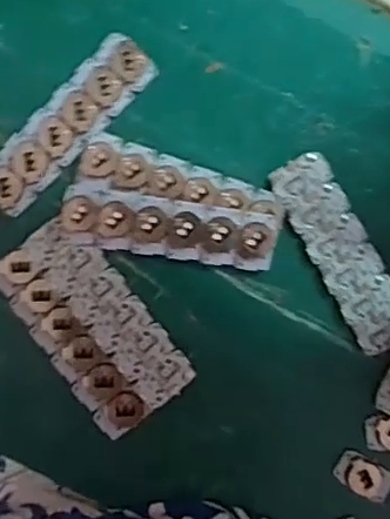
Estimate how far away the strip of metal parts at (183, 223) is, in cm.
34.5
